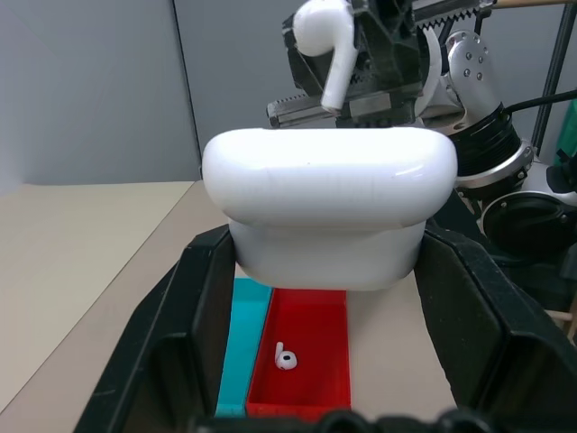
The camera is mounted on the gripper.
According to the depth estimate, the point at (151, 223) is 0.590 m from the camera.
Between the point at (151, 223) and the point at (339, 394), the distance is 0.439 m.
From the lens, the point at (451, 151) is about 0.073 m away.
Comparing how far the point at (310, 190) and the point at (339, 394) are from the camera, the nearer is the point at (310, 190).
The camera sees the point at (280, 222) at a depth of 0.077 m.
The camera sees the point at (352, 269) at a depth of 0.091 m.
